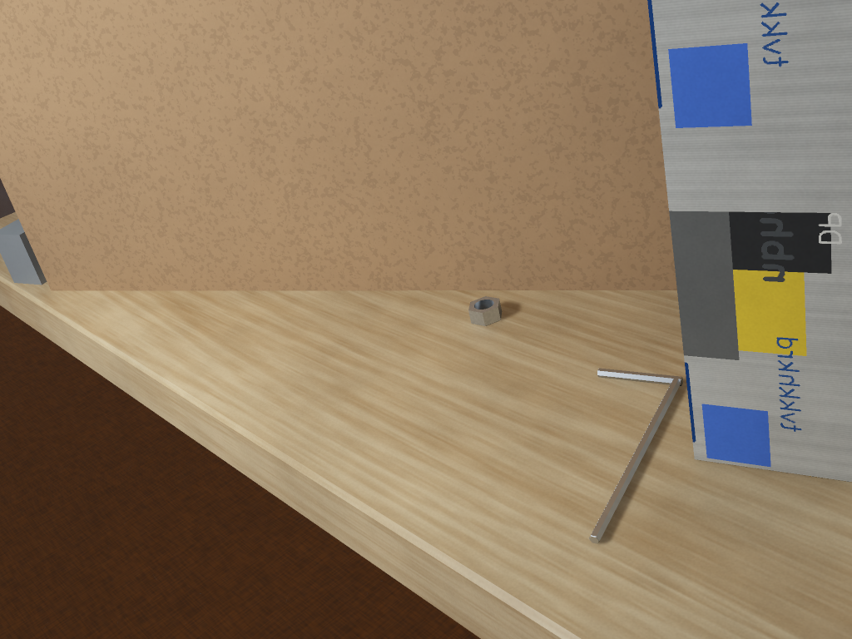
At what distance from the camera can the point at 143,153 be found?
473 mm

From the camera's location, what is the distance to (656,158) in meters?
0.38

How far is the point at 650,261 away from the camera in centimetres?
39.9

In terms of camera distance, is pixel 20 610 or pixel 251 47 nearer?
pixel 251 47

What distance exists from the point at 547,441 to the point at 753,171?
12.3 cm

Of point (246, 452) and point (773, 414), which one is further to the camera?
point (246, 452)

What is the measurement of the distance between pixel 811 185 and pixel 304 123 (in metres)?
0.25

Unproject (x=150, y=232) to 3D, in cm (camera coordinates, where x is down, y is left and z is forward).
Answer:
(-4.5, 14.3, 50.0)

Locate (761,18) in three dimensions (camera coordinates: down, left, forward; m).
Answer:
(-0.071, -0.079, 0.227)

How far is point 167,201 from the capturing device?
48.4 cm

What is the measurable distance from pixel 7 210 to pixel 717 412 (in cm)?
316.8

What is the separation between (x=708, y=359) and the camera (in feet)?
0.93

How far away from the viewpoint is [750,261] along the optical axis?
26.1cm

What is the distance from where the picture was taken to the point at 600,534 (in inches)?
11.13

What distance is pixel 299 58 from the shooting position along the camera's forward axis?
1.353 feet

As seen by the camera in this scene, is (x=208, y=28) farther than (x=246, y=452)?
Yes

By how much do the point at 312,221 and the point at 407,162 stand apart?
2.46 inches
